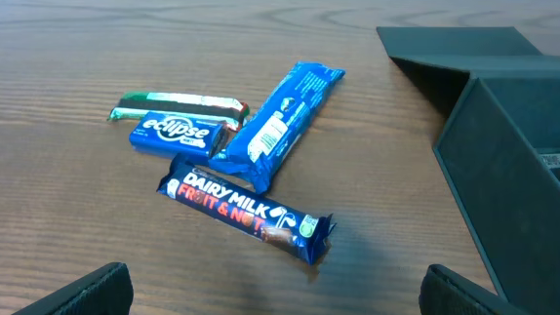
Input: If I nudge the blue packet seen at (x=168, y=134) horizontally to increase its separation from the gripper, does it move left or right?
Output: Left
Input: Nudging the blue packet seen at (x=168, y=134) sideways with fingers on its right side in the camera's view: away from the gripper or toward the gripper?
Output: Away from the gripper
